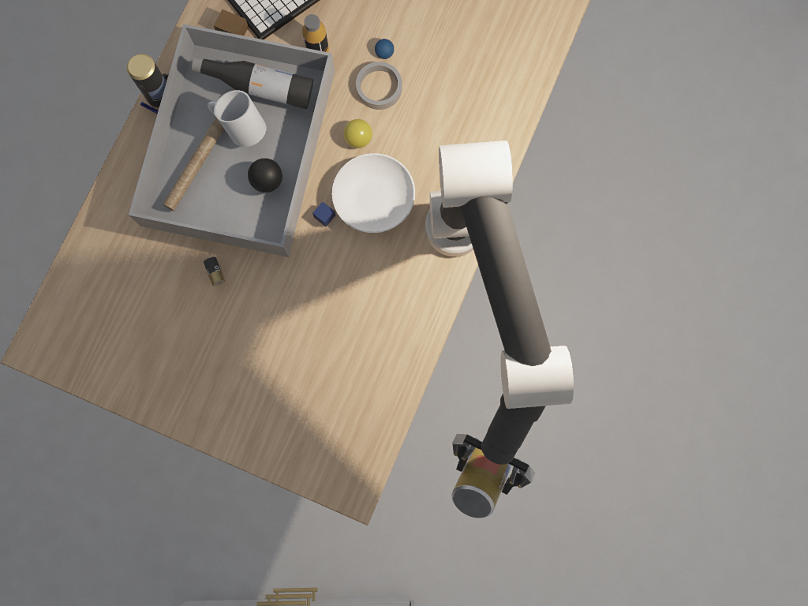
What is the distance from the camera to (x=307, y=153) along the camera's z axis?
168.7 centimetres

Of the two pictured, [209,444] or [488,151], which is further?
[209,444]

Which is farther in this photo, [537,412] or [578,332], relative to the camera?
[578,332]

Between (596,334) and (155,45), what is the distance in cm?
163.3

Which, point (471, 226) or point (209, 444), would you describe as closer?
point (471, 226)

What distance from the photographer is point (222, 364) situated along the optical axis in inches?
66.06

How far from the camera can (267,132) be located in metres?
1.766

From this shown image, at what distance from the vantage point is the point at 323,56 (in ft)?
5.668

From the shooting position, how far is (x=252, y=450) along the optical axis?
5.401 ft

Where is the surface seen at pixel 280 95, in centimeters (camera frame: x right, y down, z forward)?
(-23.9, -40.3, 170.7)

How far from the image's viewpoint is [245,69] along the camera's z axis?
1.694 meters

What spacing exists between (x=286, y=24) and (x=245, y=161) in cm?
30.6

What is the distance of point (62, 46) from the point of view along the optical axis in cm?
277.5

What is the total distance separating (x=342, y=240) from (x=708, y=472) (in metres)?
1.395

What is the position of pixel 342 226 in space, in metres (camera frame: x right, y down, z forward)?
(-0.122, -0.151, 1.730)

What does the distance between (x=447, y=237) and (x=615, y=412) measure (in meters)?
1.150

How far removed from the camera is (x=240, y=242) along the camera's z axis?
168.4cm

